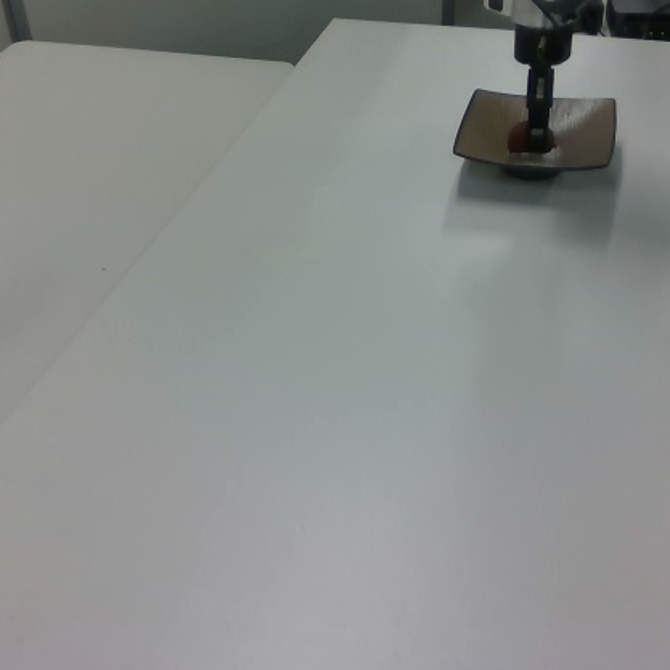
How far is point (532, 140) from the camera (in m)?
1.38
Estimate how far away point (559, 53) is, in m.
1.29
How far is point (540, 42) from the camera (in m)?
1.29
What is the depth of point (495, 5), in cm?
132.8
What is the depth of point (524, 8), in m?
1.27
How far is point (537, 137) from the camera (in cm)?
136.8
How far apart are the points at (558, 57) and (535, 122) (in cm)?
9.3
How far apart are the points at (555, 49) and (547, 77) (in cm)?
3.9
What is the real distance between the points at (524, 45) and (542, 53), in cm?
2.6
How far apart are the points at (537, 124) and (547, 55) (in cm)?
9.5
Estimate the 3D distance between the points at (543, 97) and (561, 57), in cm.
5.8
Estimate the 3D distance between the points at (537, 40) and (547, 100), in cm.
7.8
